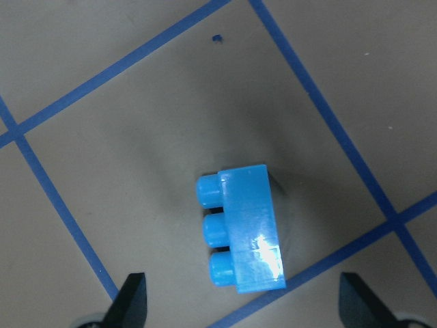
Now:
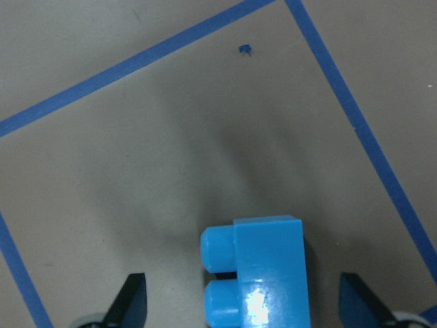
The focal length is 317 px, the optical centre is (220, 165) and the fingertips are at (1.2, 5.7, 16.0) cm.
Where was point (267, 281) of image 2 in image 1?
[245, 210]
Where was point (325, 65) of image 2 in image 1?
[281, 44]
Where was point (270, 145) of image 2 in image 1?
[243, 112]
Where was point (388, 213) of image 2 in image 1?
[338, 156]
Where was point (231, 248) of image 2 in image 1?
[218, 190]
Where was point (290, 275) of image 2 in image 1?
[261, 205]
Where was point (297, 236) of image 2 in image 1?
[264, 177]
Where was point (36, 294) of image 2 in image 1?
[83, 236]
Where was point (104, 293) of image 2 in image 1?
[131, 231]
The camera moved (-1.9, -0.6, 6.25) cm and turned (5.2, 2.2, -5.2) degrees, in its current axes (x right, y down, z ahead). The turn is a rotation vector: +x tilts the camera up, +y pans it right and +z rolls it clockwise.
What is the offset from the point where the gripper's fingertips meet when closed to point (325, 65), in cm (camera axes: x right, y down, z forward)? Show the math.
Match in image 1: (281, 44)
Lens distortion: small
Without the rotation = (281, 44) rotated by (-5.2, -2.2, 5.2) degrees = (276, 82)
Shift in x = 276 - 325 = -49 px
Pixels from centre = 276 - 220 = 56 px
Depth = (focal length · move right - pixels from centre · move ahead) / shift = (317 · (-1.9) - 56 · 6.25) / (-49) = (-602.3 - 350) / (-49) = -952.3 / (-49) = 19.4 cm
Right of the camera = (x - centre x) · depth / focal length = (325 - 220) · 19.4 / 317 = 6.4 cm
Down from the camera = (y - centre y) · depth / focal length = (65 - 165) · 19.4 / 317 = -6.1 cm
Offset = (right, down, depth) - fingertips = (6.4, -6.1, 19.4) - (1.2, 5.7, 16.0) = (5.2, -11.8, 3.4) cm
Between the fingers? no
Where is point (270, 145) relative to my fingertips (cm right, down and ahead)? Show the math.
Match in image 1: (243, 112)
Lens distortion: small
Without the rotation = (243, 112) rotated by (-5.2, -2.2, 5.2) degrees = (234, 143)
Shift in x = 234 - 270 = -36 px
Pixels from centre = 234 - 220 = 14 px
Depth = (focal length · move right - pixels from centre · move ahead) / shift = (317 · (-1.9) - 14 · 6.25) / (-36) = (-602.3 - 87.5) / (-36) = -689.8 / (-36) = 19.2 cm
Right of the camera = (x - centre x) · depth / focal length = (270 - 220) · 19.2 / 317 = 3.0 cm
Down from the camera = (y - centre y) · depth / focal length = (145 - 165) · 19.2 / 317 = -1.2 cm
Offset = (right, down, depth) - fingertips = (3.0, -1.2, 19.2) - (1.2, 5.7, 16.0) = (1.8, -6.9, 3.2) cm
Between the fingers? no
